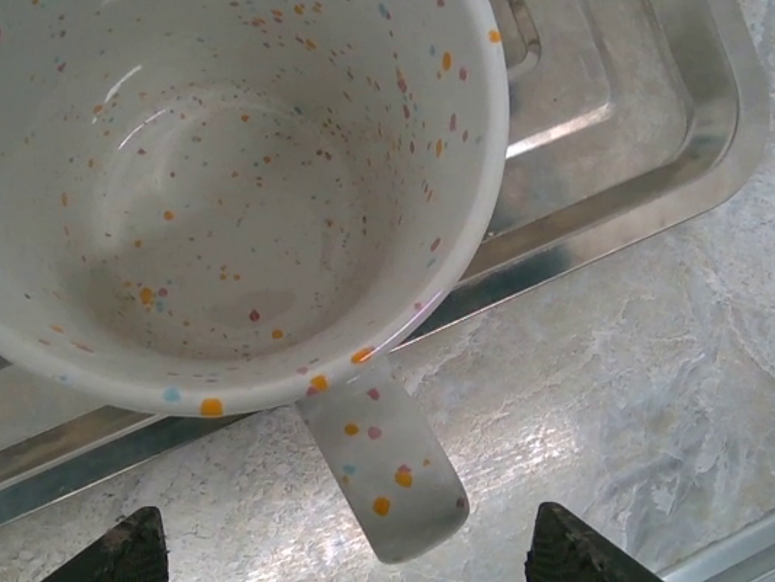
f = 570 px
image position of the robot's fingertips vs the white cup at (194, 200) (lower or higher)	lower
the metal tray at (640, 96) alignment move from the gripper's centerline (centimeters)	right: 9.9, then up: 5.8
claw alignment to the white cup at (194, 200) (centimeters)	left: 4.3, then up: 3.4
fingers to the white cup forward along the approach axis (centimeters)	9.1
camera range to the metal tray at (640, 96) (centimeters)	19.0
